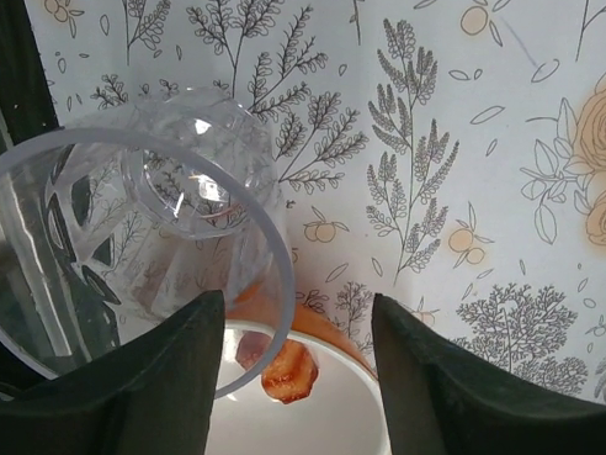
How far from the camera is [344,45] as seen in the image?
0.177m

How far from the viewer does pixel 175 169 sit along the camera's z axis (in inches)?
7.70

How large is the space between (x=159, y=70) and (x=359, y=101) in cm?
7.6

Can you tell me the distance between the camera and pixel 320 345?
171 millimetres

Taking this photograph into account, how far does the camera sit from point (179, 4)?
172 mm

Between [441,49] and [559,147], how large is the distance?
63 millimetres

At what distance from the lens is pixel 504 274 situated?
0.727ft

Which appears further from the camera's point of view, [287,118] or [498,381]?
[287,118]

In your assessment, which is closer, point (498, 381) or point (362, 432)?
point (498, 381)

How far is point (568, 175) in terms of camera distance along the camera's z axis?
7.83 inches

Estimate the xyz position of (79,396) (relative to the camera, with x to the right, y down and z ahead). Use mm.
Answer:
(-34, 26, 72)

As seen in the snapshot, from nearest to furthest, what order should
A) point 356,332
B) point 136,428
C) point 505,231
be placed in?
point 136,428
point 505,231
point 356,332

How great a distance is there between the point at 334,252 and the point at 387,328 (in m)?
0.092

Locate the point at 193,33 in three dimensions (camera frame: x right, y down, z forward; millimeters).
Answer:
(-39, -70, 176)

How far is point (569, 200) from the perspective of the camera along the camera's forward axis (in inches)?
8.03

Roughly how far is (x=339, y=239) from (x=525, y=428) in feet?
0.544

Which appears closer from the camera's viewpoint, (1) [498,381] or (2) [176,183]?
(1) [498,381]

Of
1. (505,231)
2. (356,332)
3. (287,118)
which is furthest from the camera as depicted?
(356,332)

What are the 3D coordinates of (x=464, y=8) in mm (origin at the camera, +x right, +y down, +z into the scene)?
(57, -77, 171)

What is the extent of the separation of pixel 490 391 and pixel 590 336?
0.201 m

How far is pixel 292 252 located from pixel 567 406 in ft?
0.520

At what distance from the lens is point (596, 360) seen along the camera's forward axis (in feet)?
0.803

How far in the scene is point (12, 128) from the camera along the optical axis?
19.7cm
